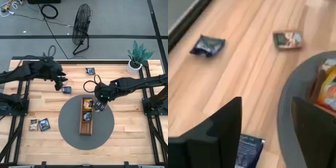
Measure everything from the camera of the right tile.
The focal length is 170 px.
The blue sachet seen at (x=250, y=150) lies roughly 7.7 inches from the fingertips.
